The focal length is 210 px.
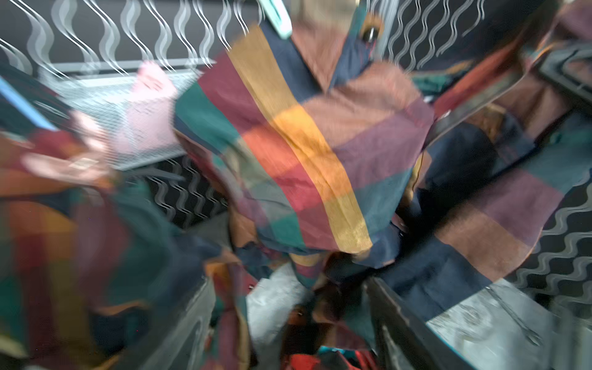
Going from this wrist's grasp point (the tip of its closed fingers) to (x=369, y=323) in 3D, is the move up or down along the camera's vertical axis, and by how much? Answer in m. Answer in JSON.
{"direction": "down", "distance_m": 0.128}

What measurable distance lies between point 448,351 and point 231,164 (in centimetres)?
20.1

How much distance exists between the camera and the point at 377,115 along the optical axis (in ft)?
0.642

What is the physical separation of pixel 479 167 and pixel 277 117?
216 mm

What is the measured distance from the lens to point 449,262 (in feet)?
0.718

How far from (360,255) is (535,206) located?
0.163 metres

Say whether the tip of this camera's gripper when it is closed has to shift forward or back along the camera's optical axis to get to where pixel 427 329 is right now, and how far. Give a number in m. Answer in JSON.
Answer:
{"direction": "back", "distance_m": 0.032}

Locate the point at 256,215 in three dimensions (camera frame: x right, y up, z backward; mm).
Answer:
(-42, -46, -248)

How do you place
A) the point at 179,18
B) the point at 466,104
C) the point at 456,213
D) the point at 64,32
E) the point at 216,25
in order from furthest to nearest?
the point at 216,25
the point at 179,18
the point at 64,32
the point at 456,213
the point at 466,104

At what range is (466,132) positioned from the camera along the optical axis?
0.215 m

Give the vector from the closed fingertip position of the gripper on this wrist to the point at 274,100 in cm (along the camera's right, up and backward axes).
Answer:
(-1.6, 11.5, -9.4)

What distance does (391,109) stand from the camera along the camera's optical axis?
19.4 cm

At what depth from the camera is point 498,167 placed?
0.668ft

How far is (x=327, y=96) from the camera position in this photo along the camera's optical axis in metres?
0.191

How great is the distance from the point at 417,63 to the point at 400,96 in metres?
0.598

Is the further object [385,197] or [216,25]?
[216,25]

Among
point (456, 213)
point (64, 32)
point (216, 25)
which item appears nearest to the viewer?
point (456, 213)

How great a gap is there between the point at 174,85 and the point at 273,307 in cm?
46.7

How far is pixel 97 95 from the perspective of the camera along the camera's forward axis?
0.307m

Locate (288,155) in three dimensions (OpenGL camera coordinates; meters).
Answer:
(-0.003, 0.018, -0.208)

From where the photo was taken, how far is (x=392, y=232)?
0.243 m

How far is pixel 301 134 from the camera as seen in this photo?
0.198 m

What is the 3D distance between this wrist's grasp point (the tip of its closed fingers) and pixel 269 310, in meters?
0.442

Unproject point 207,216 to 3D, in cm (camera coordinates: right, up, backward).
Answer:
(-25.8, -11.7, -62.8)

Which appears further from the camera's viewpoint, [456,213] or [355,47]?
[456,213]

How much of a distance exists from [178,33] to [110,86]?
0.503 ft

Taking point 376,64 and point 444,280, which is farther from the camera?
point 444,280
